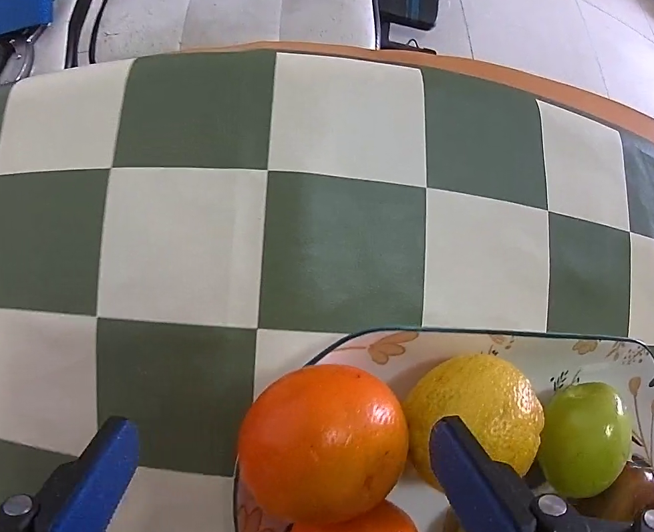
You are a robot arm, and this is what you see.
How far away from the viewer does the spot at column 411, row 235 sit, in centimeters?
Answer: 19.5 centimeters
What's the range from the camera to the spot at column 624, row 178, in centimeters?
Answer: 22.3 centimeters
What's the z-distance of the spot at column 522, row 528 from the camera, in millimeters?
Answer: 64 millimeters
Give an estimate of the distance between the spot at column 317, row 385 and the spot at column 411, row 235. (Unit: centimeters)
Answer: 9.8 centimeters
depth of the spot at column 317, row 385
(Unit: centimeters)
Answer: 12.6 centimeters
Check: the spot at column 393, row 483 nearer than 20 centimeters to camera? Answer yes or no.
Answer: yes
